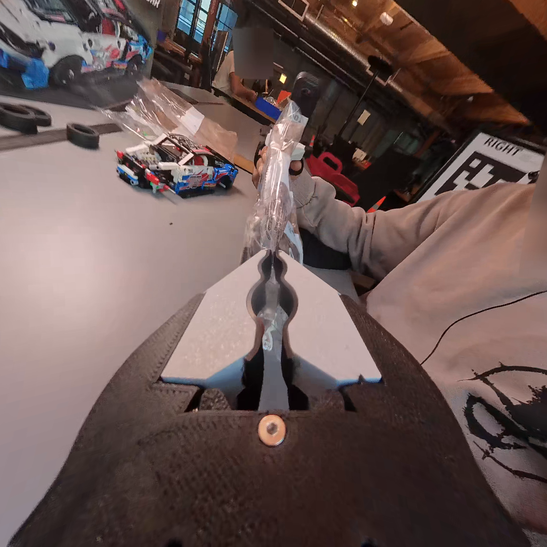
Question: How far is the partly built lego car at (174, 168) located from the grey table at (89, 266)?
1) 14.1 cm 2) 23.9 cm
Answer: 2

Question: I want to know how far the grey table at (89, 266) is from the camera.
1) 51.8 cm 2) 34.9 cm 3) 23.5 cm
Answer: 3

Question: pixel (304, 222) further than 20 cm from cam
1) Yes 2) No
Answer: 1

